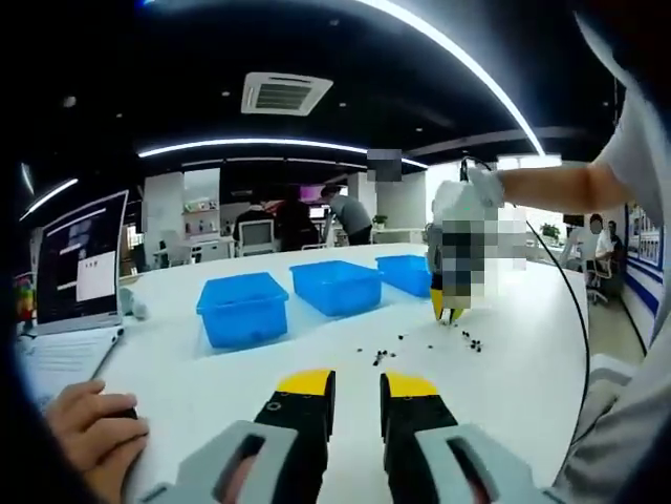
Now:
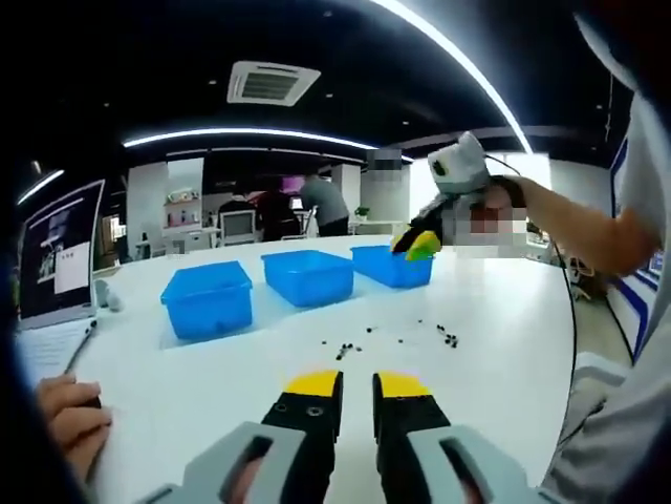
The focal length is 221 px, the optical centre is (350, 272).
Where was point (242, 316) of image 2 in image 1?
[278, 326]
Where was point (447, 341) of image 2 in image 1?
[472, 346]
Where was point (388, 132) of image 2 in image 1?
[402, 140]
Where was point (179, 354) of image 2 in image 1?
[215, 363]
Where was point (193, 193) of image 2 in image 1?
[210, 203]
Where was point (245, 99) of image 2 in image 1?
[259, 109]
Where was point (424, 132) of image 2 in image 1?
[437, 138]
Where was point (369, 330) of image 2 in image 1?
[400, 337]
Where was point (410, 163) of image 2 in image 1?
[425, 169]
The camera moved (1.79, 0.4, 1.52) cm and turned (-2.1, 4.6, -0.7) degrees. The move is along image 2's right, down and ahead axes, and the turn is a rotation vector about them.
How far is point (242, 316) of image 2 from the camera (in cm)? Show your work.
Same point in image 1: (278, 326)
Lens distortion: too large to triangulate
Depth ~ 24.8 cm
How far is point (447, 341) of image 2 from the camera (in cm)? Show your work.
Same point in image 1: (472, 346)
Lens distortion: too large to triangulate
Depth ~ 22.0 cm
